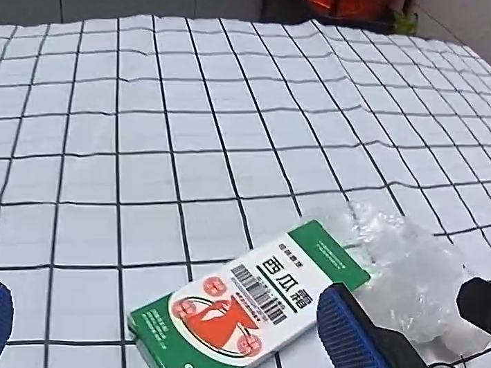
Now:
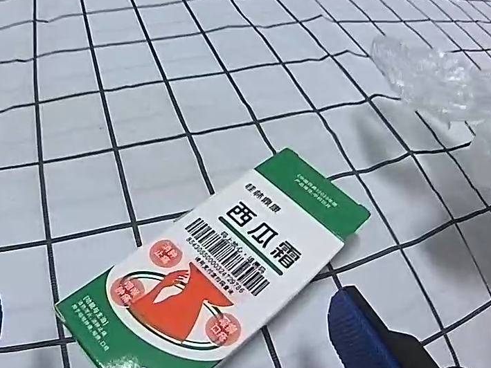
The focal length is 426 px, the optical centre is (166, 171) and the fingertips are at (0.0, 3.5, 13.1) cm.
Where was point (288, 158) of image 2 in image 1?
[314, 228]
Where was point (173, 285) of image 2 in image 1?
[217, 309]
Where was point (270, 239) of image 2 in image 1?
[292, 286]
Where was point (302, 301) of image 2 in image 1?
[310, 335]
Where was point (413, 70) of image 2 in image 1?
[431, 161]
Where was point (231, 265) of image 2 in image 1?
[261, 301]
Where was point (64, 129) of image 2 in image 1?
[139, 180]
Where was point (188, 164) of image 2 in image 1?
[235, 223]
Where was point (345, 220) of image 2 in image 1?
[350, 279]
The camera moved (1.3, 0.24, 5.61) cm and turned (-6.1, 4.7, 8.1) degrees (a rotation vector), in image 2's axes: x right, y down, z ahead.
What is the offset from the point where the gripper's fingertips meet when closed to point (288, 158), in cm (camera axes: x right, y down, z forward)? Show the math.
Match in image 1: (314, 228)
Lens distortion: too large to triangulate
Depth ~ 18.2 cm
Right of the camera ~ 5.4 cm
Down from the camera ~ -0.6 cm
Offset = (right, down, depth) - fingertips = (5.4, -0.6, 18.2) - (0.0, 3.5, 13.1) = (5.4, -4.1, 5.1) cm
If I closed now, would that point be between the fingertips? no
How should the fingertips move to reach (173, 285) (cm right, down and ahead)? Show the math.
Match in image 1: (217, 309)
Lens distortion: too large to triangulate
Depth ~ 14.2 cm
Right of the camera = (x - centre x) * depth / focal length = (173 - 166) * 14.2 / 426 = 0.2 cm
Down from the camera = (y - centre y) * depth / focal length = (285 - 171) * 14.2 / 426 = 3.8 cm
Offset = (right, down, depth) - fingertips = (0.2, 3.8, 14.2) - (0.0, 3.5, 13.1) = (0.2, 0.3, 1.1) cm
If I closed now, would that point be between the fingertips? maybe
